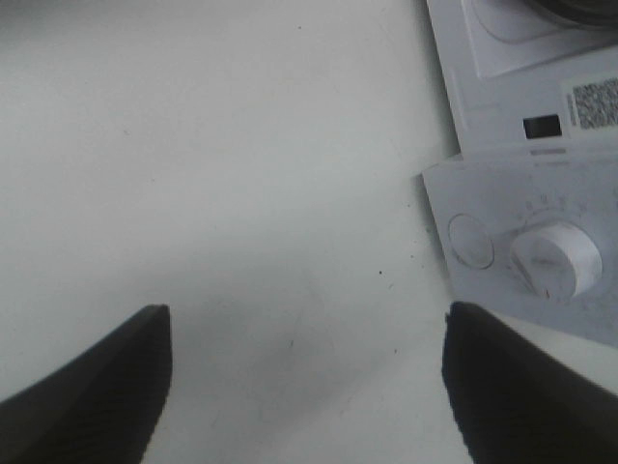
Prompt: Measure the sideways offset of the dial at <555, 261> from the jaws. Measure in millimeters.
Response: right 114 millimeters

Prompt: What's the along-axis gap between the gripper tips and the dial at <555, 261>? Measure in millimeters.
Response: roughly 95 millimeters

